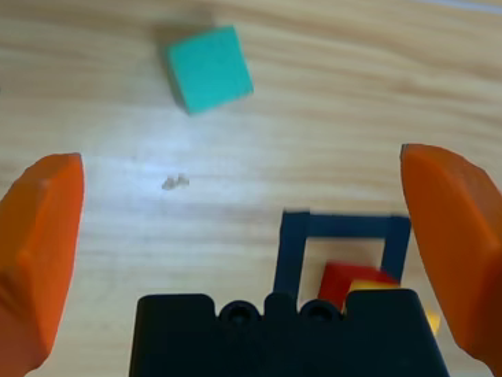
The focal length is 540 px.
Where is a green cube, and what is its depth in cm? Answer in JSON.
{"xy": [206, 65], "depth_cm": 29.9}
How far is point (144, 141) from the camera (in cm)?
34.1
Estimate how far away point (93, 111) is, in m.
0.330
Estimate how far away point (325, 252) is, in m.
0.384
